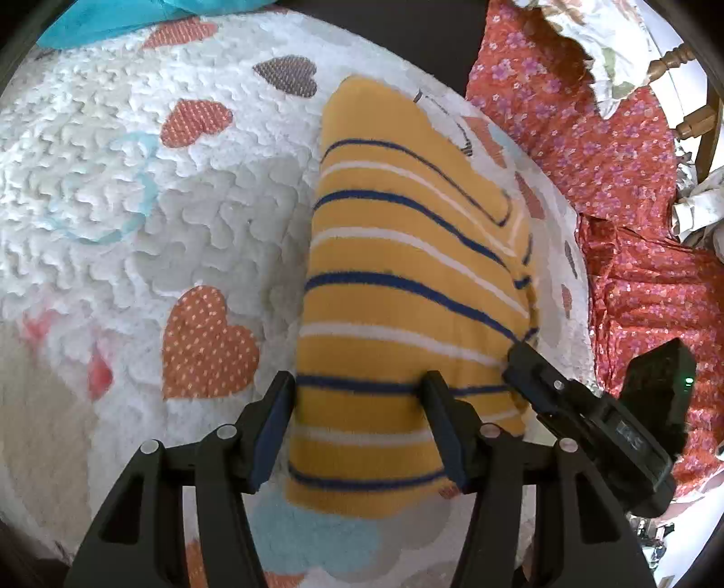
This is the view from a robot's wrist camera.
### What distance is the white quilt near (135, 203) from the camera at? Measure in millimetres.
120 mm

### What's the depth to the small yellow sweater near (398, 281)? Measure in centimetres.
11.0 cm

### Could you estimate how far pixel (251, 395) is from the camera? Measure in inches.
5.1 in

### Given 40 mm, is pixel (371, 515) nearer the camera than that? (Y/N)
N

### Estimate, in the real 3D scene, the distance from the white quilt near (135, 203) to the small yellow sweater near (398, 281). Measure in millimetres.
161 mm

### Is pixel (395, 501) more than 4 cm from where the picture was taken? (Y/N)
Y

